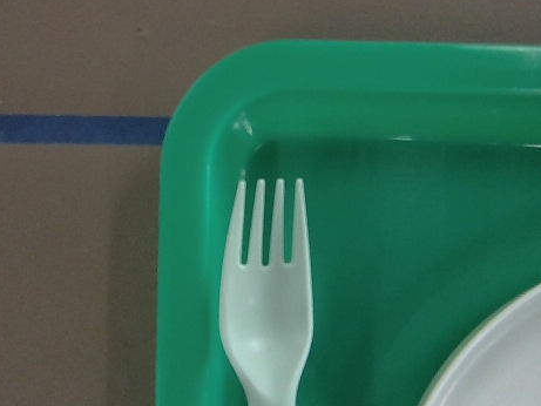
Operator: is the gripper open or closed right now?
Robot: can't tell, since no part of the gripper is visible in the photo.
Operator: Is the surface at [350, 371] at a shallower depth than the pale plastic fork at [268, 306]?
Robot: no
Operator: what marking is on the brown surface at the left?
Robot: a straight blue stripe
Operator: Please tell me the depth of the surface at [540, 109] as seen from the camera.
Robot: approximately 16.8 cm
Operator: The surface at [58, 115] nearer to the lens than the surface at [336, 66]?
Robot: no
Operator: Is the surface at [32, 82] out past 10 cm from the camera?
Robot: yes
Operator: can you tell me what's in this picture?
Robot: a pale plastic fork lies in a green tray on a brown surface, with part of a round white dish at the lower right.
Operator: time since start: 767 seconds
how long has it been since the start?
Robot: 767 seconds
